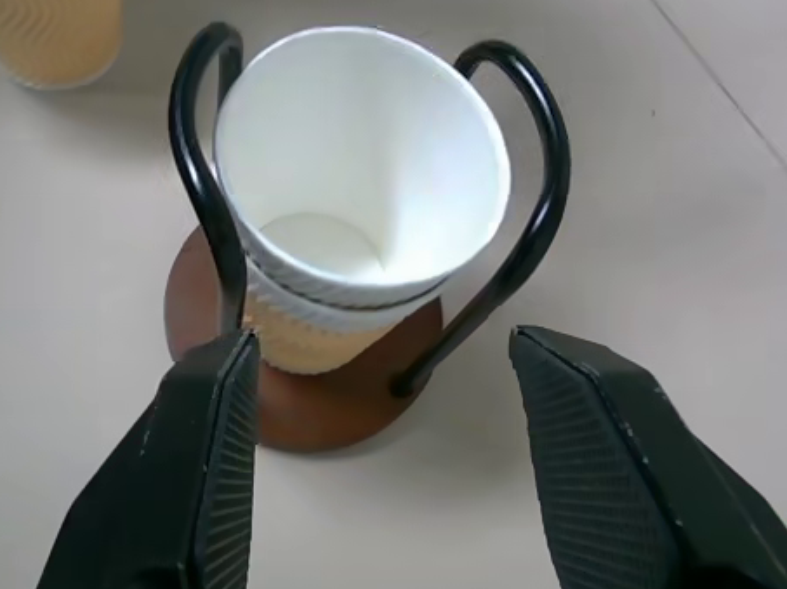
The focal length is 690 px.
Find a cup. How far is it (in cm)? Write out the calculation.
Pixel: (400, 61)
Endpoints: (188, 196), (557, 228)
Size in pixels = √((557 − 188)² + (228 − 196)²) = 370 px
Physical size ≈ 8.9 cm
Distance from the camera = focal length × physical size / size in pixels = 690 × 8.9 / 370 = 16.6 cm
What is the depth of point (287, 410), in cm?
24.5
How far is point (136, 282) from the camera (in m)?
0.262
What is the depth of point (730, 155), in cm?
33.8
